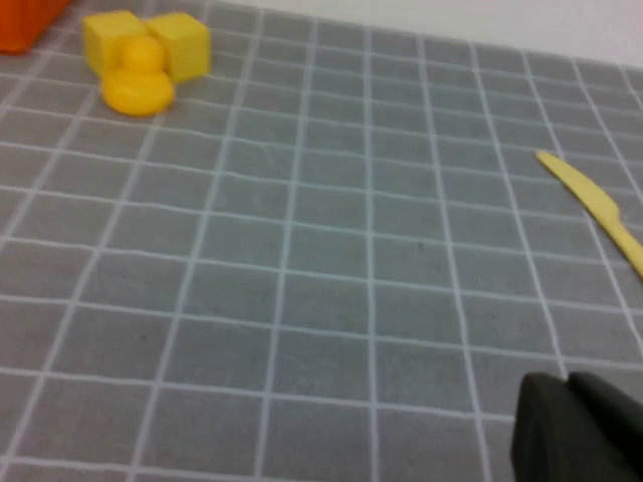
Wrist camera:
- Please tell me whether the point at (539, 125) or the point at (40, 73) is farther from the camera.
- the point at (539, 125)
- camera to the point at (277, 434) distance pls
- 11.3 inches
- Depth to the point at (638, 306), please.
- 15.7 inches
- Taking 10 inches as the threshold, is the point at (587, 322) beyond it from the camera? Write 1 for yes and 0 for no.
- 1
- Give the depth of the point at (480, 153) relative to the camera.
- 19.3 inches
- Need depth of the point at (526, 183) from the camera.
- 18.7 inches
